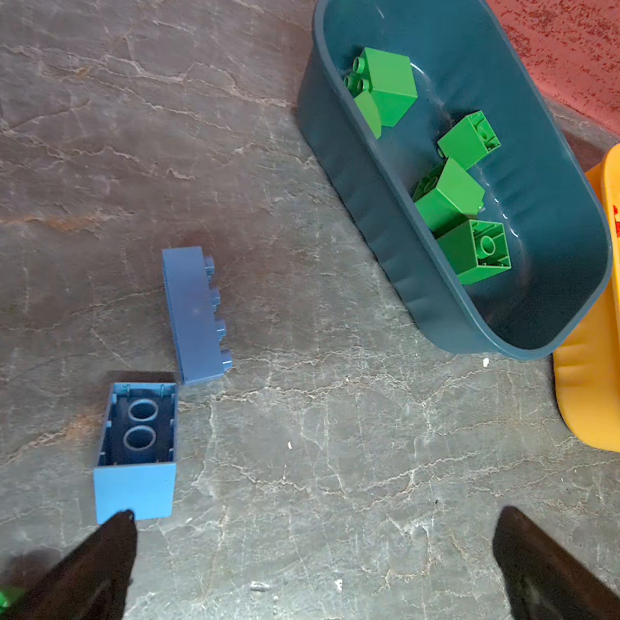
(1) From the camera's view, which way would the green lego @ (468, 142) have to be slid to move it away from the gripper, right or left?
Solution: right
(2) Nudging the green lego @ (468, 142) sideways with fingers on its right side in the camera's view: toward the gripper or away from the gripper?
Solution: toward the gripper
